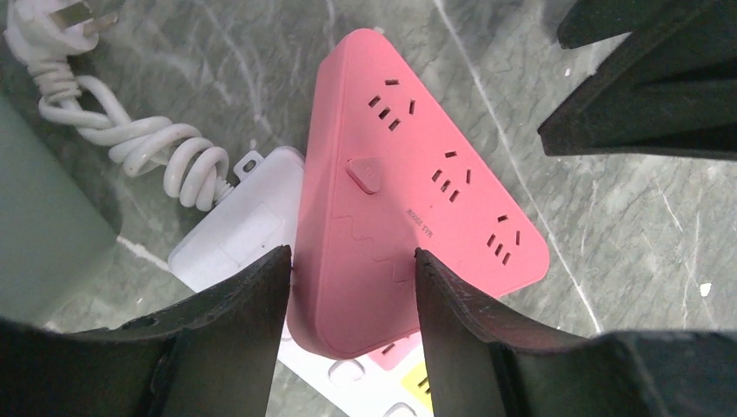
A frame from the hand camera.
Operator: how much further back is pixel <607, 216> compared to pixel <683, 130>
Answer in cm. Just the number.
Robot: 11.6
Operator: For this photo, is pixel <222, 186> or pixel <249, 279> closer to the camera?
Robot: pixel <249, 279>
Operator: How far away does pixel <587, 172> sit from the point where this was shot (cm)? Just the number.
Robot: 22.1
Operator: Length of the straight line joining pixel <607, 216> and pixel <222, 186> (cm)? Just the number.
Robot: 22.3
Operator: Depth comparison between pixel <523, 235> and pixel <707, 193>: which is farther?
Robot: pixel <707, 193>
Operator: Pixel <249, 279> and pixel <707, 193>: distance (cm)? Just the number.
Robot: 28.4
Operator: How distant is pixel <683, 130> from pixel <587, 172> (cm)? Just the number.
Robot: 11.3
